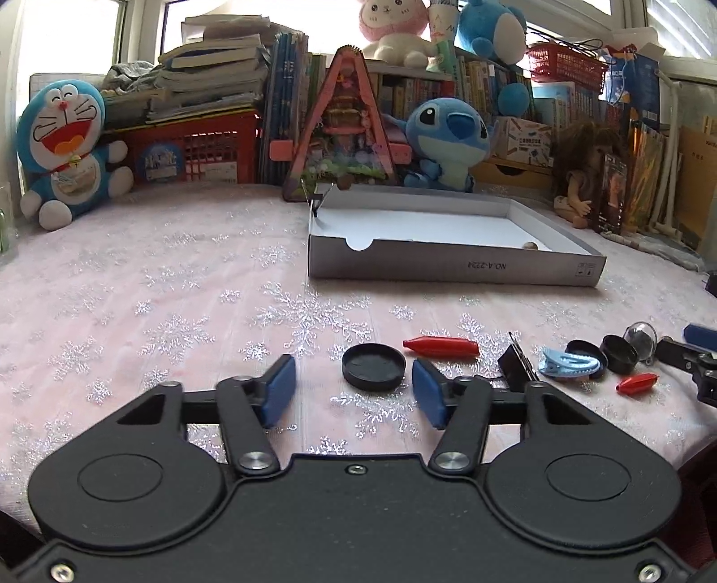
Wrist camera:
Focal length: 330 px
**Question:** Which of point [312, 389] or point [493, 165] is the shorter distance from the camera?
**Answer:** Point [312, 389]

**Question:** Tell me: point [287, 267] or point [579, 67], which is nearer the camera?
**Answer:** Point [287, 267]

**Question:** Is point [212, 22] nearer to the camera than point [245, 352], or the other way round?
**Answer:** Point [245, 352]

